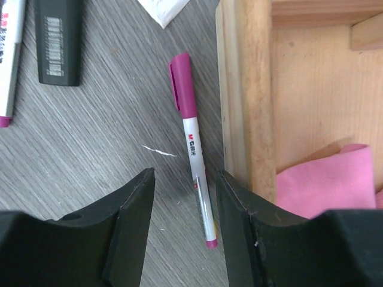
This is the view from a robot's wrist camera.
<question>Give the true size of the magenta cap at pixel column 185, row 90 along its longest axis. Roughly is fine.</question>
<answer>4 cm</answer>
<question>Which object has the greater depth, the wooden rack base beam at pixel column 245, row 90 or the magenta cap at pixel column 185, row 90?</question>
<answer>The magenta cap</answer>
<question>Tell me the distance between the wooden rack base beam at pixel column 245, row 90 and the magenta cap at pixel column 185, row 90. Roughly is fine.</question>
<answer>5 cm</answer>
